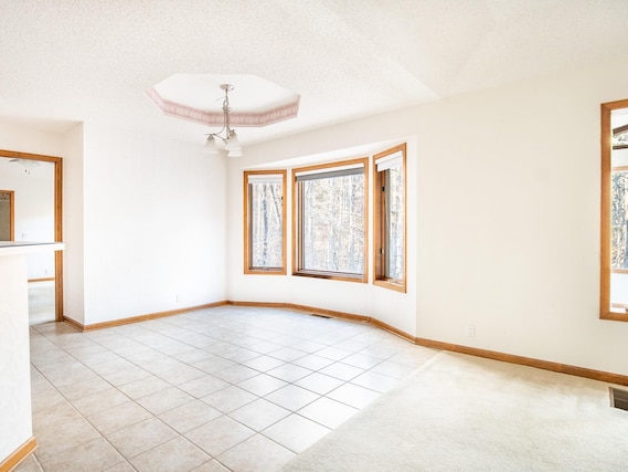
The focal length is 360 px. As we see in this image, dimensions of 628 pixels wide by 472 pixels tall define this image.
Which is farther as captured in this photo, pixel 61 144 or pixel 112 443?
pixel 61 144

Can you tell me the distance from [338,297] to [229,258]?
79.5 inches

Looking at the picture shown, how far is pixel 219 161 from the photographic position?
19.5ft

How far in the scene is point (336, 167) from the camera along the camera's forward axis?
5.30 m

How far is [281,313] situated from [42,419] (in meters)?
3.33

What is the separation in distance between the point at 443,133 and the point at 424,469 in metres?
3.02

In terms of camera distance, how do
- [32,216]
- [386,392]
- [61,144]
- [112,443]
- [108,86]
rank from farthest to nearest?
[32,216] > [61,144] > [108,86] > [386,392] > [112,443]

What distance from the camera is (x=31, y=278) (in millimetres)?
8698

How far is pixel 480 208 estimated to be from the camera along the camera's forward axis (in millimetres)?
3560

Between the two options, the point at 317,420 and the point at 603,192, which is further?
the point at 603,192

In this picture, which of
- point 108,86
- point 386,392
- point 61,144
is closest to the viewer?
point 386,392

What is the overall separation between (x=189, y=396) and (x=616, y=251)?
12.1 feet

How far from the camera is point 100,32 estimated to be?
2433 millimetres

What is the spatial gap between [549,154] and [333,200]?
287cm

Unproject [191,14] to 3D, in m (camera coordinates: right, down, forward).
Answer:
(-0.77, -1.39, 2.25)

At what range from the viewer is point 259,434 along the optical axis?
7.28 feet

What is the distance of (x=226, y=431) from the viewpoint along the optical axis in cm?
225

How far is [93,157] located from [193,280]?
2.20 metres

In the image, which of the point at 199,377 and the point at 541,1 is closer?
the point at 541,1

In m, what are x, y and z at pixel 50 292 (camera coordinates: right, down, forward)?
(-5.35, 1.14, 7.17)

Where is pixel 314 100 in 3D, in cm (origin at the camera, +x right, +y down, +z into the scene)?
(0, -141, 378)

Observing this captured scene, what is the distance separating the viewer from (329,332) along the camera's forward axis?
4463 mm

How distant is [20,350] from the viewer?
1.94 meters
